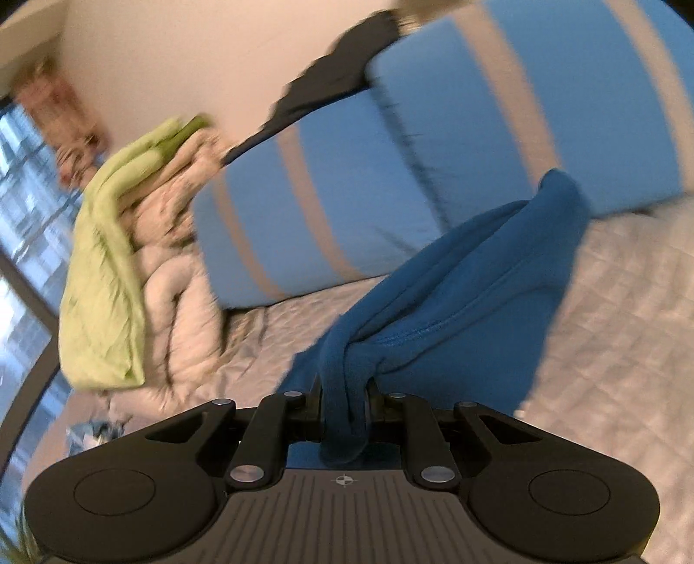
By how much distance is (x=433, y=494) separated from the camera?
2.03 inches

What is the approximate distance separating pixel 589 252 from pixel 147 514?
0.432m

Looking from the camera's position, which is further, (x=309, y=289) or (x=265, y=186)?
(x=309, y=289)

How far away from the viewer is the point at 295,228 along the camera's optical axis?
22.11 inches

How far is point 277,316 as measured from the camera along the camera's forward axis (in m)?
0.732

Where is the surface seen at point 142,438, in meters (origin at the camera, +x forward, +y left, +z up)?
(0.063, 0.049, -0.033)

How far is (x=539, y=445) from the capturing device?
0.063m

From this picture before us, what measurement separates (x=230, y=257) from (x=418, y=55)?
21.15 inches

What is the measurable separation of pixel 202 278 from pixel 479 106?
2.204 feet

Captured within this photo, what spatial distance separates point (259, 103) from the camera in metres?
0.793

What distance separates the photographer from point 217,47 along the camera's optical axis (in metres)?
0.673

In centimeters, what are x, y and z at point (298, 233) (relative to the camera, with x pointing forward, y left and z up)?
(56.3, 8.3, 12.6)

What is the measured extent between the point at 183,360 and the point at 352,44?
2.390 ft

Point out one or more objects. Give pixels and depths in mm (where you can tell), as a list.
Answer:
- window [21,217]
- blue garment [455,294]: 124 mm

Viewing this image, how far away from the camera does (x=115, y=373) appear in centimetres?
51.6

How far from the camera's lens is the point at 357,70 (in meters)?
0.408

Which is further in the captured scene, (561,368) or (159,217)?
(159,217)

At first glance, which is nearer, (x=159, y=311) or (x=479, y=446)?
(x=479, y=446)
